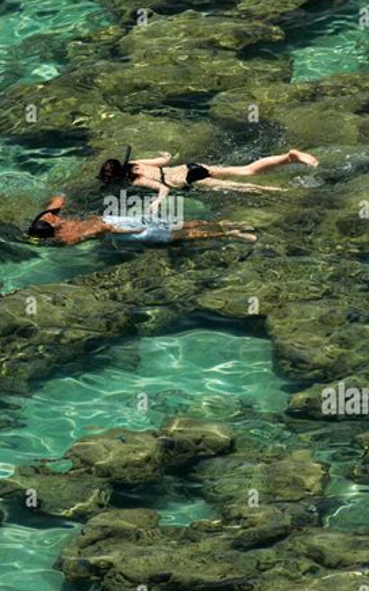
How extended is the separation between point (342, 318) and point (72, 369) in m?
2.23

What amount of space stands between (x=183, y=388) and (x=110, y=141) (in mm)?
3577

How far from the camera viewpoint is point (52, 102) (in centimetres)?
1785

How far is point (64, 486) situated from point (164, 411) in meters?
1.26

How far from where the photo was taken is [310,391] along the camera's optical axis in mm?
14130

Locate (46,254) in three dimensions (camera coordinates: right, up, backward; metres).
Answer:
(-1.22, 0.36, -15.97)

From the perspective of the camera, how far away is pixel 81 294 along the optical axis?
1523 centimetres

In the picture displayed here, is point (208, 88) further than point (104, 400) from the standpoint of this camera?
Yes

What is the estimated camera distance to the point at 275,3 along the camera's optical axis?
62.5ft

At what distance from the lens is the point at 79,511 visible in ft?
42.8

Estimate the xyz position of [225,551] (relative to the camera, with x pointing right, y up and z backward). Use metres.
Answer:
(0.28, -1.75, -12.51)

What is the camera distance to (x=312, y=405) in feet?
45.9

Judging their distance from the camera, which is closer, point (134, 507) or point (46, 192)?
point (134, 507)

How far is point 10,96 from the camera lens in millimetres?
18150

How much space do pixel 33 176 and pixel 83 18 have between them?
10.3 feet

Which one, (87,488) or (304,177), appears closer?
(87,488)

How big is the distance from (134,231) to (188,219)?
0.54 metres

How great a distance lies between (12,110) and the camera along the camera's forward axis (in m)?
17.9

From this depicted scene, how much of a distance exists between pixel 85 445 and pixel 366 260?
3.27 metres

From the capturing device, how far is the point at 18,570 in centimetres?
1258

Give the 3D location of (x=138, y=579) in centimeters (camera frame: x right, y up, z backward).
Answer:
(-31, -191, -1223)
